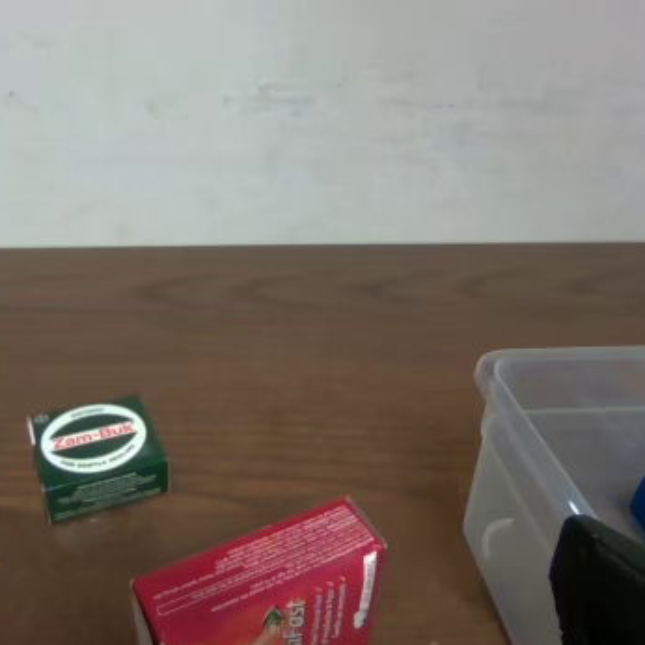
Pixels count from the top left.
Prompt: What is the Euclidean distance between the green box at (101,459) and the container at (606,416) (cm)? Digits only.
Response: 25.0

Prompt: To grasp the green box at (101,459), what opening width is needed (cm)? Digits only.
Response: 6.2

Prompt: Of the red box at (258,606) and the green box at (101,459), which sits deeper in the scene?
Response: green box

